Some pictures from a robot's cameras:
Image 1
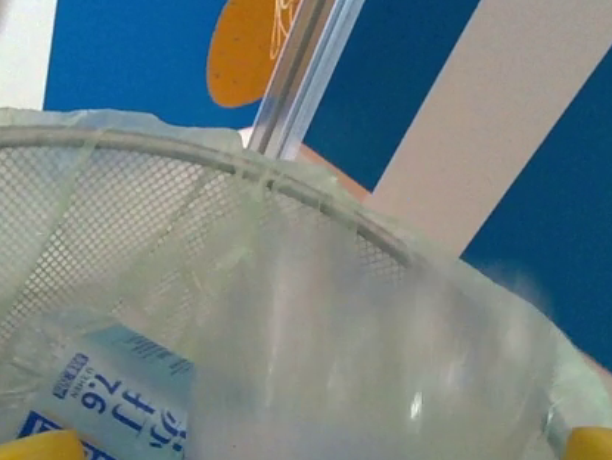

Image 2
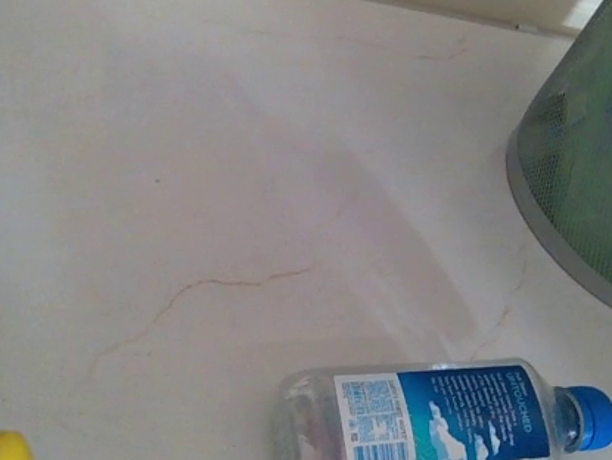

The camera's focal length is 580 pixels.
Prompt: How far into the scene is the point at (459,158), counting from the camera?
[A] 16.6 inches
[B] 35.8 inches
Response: [A] 16.6 inches

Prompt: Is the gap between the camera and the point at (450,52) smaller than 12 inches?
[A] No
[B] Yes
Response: [A] No

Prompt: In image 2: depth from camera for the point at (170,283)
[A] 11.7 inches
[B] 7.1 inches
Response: [A] 11.7 inches

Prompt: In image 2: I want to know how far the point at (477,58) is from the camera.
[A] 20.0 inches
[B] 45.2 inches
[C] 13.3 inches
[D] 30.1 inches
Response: [A] 20.0 inches

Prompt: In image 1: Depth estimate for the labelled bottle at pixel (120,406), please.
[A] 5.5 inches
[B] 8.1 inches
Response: [B] 8.1 inches

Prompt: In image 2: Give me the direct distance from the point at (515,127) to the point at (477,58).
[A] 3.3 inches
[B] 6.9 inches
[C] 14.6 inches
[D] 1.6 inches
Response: [A] 3.3 inches

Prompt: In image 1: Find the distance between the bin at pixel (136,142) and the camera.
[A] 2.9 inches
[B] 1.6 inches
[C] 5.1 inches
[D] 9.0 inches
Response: [D] 9.0 inches

